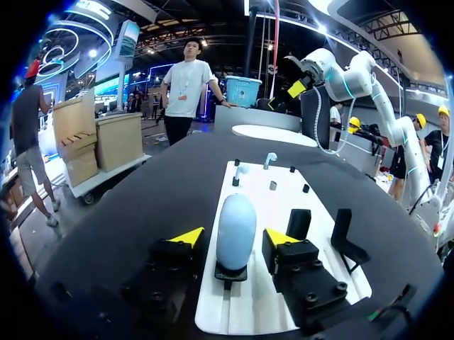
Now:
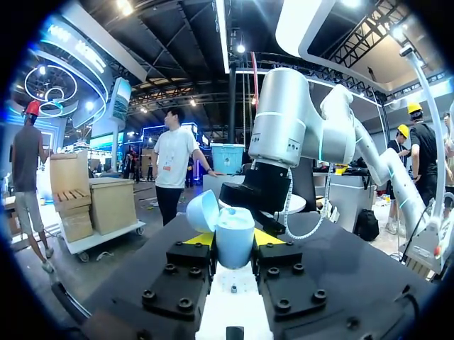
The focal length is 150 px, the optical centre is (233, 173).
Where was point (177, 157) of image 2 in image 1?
[191, 87]
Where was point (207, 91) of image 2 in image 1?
[221, 33]
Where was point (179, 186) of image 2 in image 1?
[190, 115]
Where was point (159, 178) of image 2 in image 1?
[170, 107]
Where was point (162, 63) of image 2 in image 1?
[173, 6]
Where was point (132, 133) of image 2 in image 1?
[138, 74]
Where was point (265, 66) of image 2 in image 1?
[289, 15]
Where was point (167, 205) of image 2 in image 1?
[177, 133]
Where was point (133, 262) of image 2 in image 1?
[148, 167]
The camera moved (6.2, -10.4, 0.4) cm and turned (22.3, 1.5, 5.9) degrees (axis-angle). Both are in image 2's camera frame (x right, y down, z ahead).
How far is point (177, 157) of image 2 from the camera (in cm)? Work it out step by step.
Same point in image 1: (191, 87)
Lens distortion: too large to triangulate
Estimated depth: about 140.1 cm
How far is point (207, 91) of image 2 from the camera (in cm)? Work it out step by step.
Same point in image 1: (221, 33)
Lens distortion: too large to triangulate
Estimated depth: about 477.0 cm
